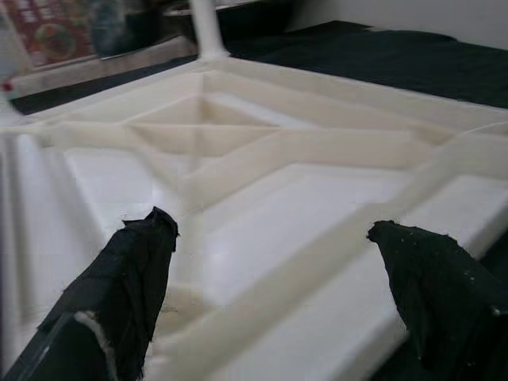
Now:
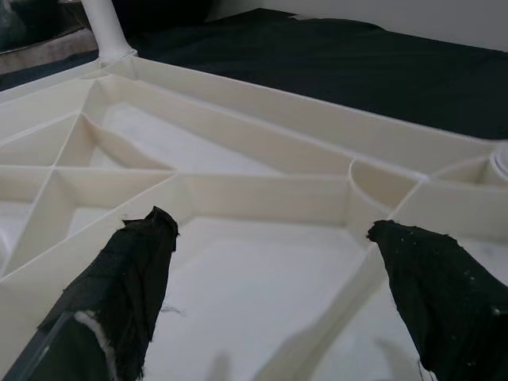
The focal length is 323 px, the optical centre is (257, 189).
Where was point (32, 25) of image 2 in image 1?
[139, 33]
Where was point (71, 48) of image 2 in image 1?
[166, 53]
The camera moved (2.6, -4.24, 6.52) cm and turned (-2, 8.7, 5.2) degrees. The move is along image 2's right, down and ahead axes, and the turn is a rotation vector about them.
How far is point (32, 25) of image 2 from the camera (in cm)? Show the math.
In image 1: (139, 33)
Lens distortion: small
Corrected for the turn = (139, 33) rotated by (2, -8.7, -5.2) degrees = (61, 21)
Shift in x = 61 - 32 = 29 px
Pixels from centre = 61 - 257 = -196 px
Depth = (focal length * move right - pixels from centre * move ahead) / shift = (323 * 2.6 - (-196) * 6.52) / 29 = (839.8 - (-1277.92)) / 29 = 2117.72 / 29 = 73.0 cm
